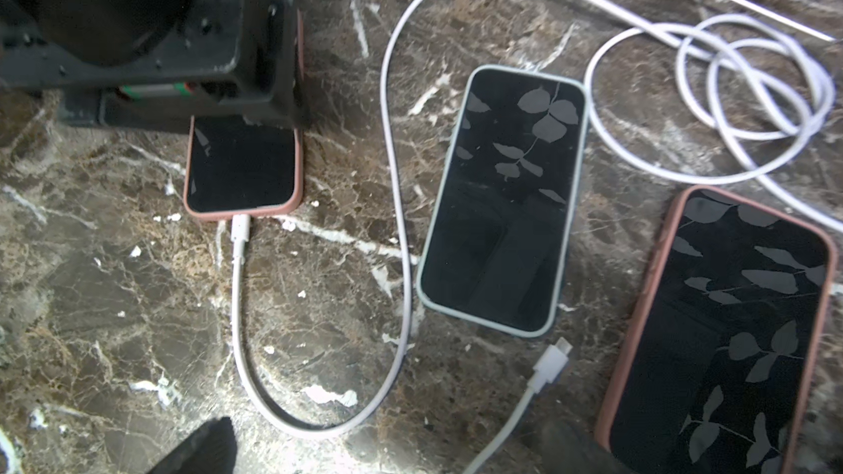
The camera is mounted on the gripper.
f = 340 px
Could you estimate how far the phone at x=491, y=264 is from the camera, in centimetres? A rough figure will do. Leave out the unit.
18
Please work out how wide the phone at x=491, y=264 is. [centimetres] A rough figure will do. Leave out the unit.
7
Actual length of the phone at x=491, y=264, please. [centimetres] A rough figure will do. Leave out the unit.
15
